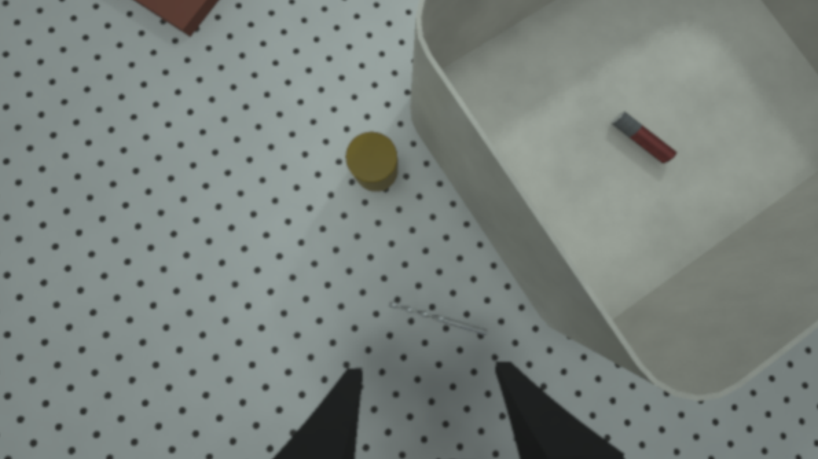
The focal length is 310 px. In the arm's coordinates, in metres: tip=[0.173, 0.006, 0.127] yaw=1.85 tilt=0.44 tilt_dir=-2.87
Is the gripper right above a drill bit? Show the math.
Drill bit: at (441, 319)
Spot straight below the gripper: (420, 331)
Error right in the picture ≈ 0.014 m
Error up in the picture ≈ 0.008 m
Picture right, in the arm's axes = (cos(yaw), sin(yaw)) = (cos(1.85), sin(1.85)) = (-0.276, 0.961)
Picture up, in the arm's axes = (-sin(yaw), cos(yaw)) = (-0.961, -0.276)
Move = error right × picture right + error up × picture up = 0.014 × (-0.276, 0.961) + 0.008 × (-0.961, -0.276) = (-0.012, 0.011) m
Target = tip + move = (0.173, 0.006) + (-0.012, 0.011) = (0.161, 0.017) m
Distance to move = √((-0.012)² + 0.011²) = 0.016 m
Lined up (within 0.02 m)? 0.016 < 0.02, so yes
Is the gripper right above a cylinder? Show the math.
Cylinder: at (373, 161)
Spot straight below the gripper: (420, 331)
Error right in the picture ≈ -0.026 m
Error up in the picture ≈ 0.104 m
Picture right, in the arm's axes = (cos(yaw), sin(yaw)) = (cos(1.85), sin(1.85)) = (-0.276, 0.961)
Picture up, in the arm's axes = (-sin(yaw), cos(yaw)) = (-0.961, -0.276)
Move = error right × picture right + error up × picture up = -0.026 × (-0.276, 0.961) + 0.104 × (-0.961, -0.276) = (-0.093, -0.054) m
Target = tip + move = (0.173, 0.006) + (-0.093, -0.054) = (0.080, -0.048) m
Distance to move = √((-0.093)² + (-0.054)²) = 0.108 m
Lined up (within 0.02 m)? 0.108 ≥ 0.02, so no
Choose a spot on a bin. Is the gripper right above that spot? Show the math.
Bin: at (628, 219)
Spot straight below the gripper: (420, 331)
Error right in the picture ≈ 0.143 m
Error up in the picture ≈ 0.069 m
Picture right, in the arm's axes = (cos(yaw), sin(yaw)) = (cos(1.85), sin(1.85)) = (-0.276, 0.961)
Picture up, in the arm's axes = (-sin(yaw), cos(yaw)) = (-0.961, -0.276)
Move = error right × picture right + error up × picture up = 0.143 × (-0.276, 0.961) + 0.069 × (-0.961, -0.276) = (-0.106, 0.118) m
Target = tip + move = (0.173, 0.006) + (-0.106, 0.118) = (0.067, 0.124) m
Distance to move = √((-0.106)² + 0.118²) = 0.159 m
Lined up (within 0.02 m)? 0.159 ≥ 0.02, so no
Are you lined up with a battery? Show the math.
Battery: at (644, 138)
Spot straight below the gripper: (420, 331)
Error right in the picture ≈ 0.151 m
Error up in the picture ≈ 0.122 m
Picture right, in the arm's axes = (cos(yaw), sin(yaw)) = (cos(1.85), sin(1.85)) = (-0.276, 0.961)
Picture up, in the arm's axes = (-sin(yaw), cos(yaw)) = (-0.961, -0.276)
Move = error right × picture right + error up × picture up = 0.151 × (-0.276, 0.961) + 0.122 × (-0.961, -0.276) = (-0.159, 0.111) m
Target = tip + move = (0.173, 0.006) + (-0.159, 0.111) = (0.014, 0.117) m
Distance to move = √((-0.159)² + 0.111²) = 0.194 m
Lined up (within 0.02 m)? 0.194 ≥ 0.02, so no
